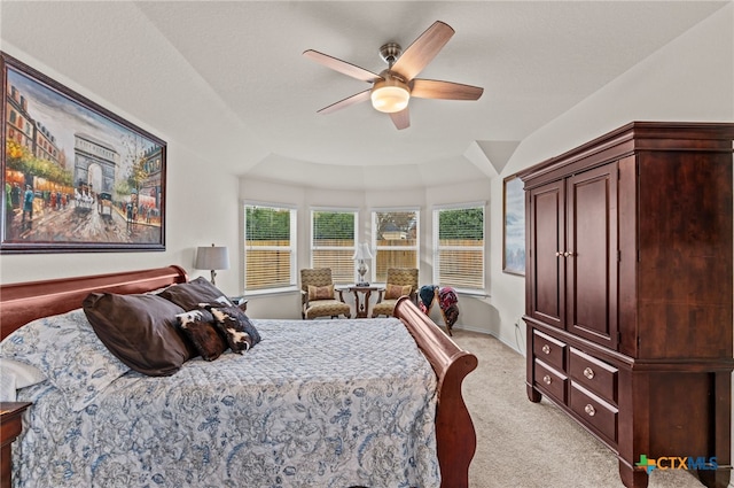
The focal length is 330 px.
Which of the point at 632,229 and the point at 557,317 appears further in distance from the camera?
the point at 557,317

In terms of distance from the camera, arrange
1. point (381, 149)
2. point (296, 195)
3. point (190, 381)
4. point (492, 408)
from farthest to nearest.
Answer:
point (296, 195)
point (381, 149)
point (492, 408)
point (190, 381)

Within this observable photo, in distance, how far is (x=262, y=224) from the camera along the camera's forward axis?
541 centimetres

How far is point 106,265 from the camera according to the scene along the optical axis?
237 cm

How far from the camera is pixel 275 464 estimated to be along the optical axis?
1.56m

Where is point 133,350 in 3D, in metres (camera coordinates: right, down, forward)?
(-1.18, 0.54, 1.69)

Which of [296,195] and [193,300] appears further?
[296,195]

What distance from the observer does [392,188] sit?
235 inches

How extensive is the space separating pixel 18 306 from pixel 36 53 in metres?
1.35

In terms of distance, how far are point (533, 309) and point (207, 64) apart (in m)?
3.23

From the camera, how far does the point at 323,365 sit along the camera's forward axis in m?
1.86

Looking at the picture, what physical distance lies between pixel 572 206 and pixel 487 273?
298 cm

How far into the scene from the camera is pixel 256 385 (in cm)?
161

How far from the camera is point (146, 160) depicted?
111 inches

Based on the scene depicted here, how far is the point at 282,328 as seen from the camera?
107 inches

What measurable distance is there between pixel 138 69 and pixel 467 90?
2.28m

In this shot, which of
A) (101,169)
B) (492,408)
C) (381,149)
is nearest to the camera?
(101,169)

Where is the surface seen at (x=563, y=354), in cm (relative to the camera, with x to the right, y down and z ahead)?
(143, 80, 243)

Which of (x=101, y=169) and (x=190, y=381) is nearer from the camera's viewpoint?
(x=190, y=381)

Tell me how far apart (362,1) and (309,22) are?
37 centimetres

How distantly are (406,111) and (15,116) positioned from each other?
2.31 m

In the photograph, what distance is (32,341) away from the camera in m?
1.53

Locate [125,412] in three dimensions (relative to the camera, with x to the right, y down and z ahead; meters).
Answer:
(-1.11, 0.77, 1.53)
